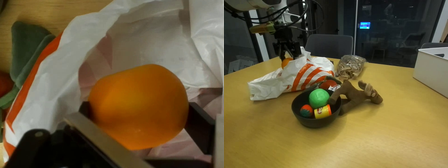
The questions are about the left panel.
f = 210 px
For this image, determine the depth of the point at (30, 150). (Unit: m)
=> 0.091 meters
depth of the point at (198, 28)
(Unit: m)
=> 0.230 meters
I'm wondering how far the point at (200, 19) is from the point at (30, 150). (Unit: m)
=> 0.210 meters
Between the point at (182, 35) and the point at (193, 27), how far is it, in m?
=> 0.028 meters
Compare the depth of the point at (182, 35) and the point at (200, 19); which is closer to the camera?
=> The point at (200, 19)
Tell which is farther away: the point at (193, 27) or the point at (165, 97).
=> The point at (193, 27)
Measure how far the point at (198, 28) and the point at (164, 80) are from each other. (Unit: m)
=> 0.121 meters
